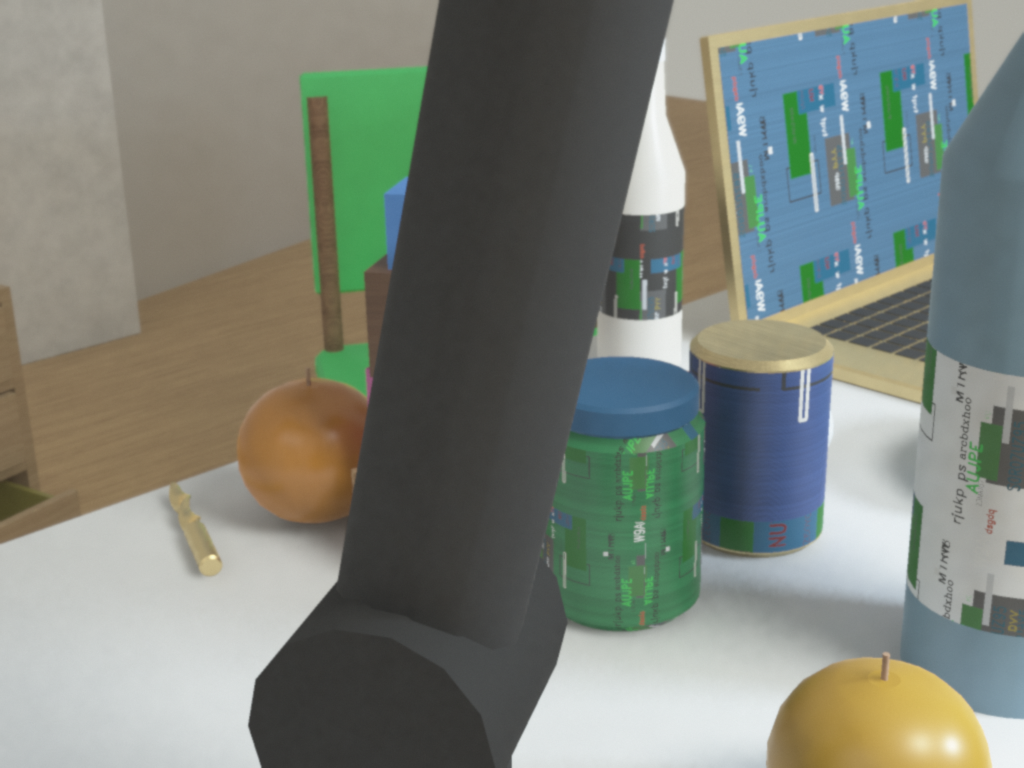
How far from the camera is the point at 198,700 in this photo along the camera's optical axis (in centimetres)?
64.4

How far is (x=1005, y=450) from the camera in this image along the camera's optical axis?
57.9 cm

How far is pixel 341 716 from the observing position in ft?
1.355

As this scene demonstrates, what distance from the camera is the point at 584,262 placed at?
1.220ft

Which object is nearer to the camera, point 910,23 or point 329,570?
point 329,570

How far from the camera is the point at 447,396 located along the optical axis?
1.251 ft

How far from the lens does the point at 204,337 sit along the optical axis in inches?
140.19

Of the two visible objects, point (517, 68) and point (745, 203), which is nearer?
point (517, 68)

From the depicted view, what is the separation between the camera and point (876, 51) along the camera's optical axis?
3.731ft

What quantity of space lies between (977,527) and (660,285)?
43.1 cm

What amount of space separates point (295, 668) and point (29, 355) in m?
3.179

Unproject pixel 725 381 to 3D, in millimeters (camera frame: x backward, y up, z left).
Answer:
(-727, 1, -107)

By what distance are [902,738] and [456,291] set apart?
0.241m

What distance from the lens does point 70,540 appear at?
79.5 cm

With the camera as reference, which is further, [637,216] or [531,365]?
[637,216]

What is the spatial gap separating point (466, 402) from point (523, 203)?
0.185 feet

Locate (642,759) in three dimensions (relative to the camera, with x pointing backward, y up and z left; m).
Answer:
(-0.597, -0.155, -0.054)

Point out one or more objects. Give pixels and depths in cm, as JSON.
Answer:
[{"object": "laptop", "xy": [840, 174], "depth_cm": 111.6}]
